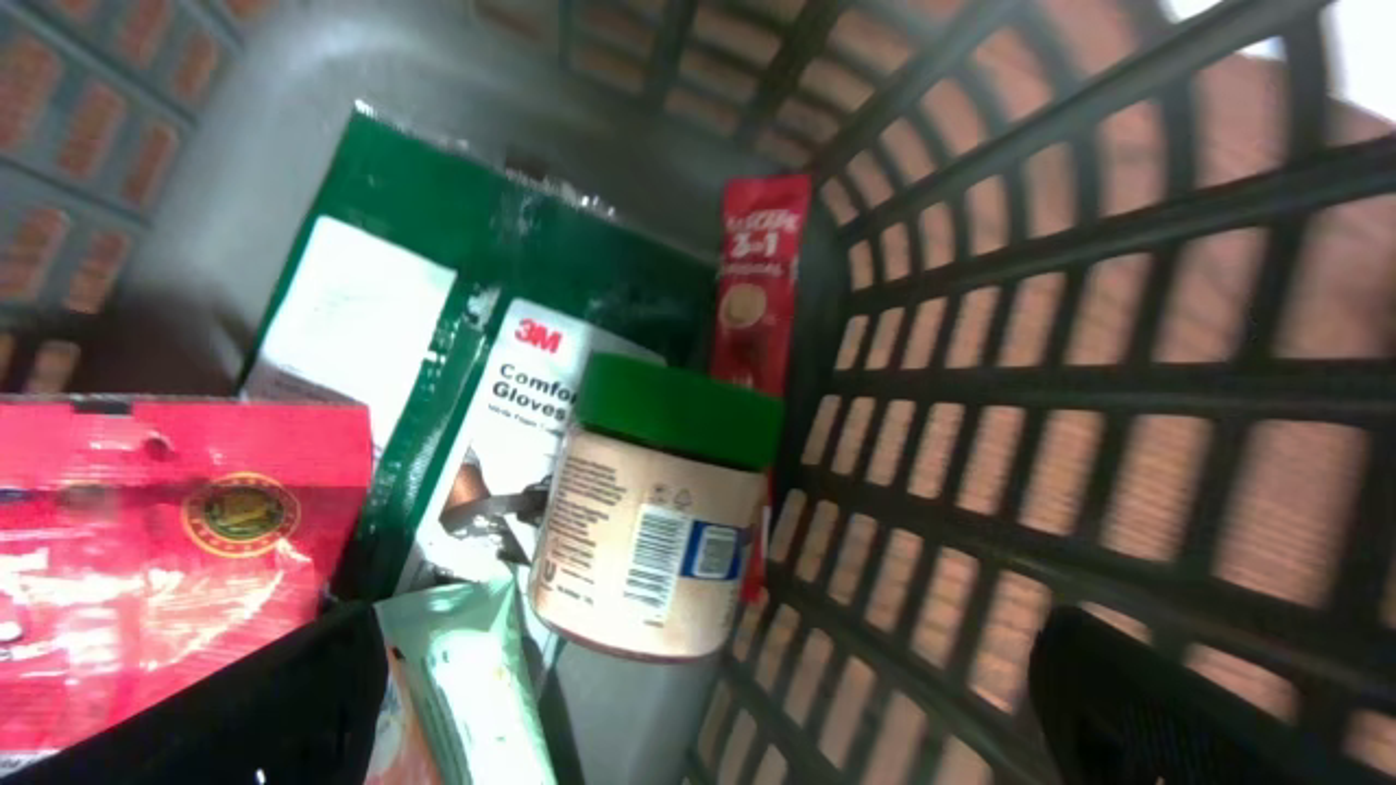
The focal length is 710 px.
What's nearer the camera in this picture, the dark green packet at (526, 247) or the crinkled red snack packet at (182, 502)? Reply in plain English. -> The crinkled red snack packet, by the look of it.
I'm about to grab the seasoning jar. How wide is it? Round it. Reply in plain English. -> 0.06 meters wide.
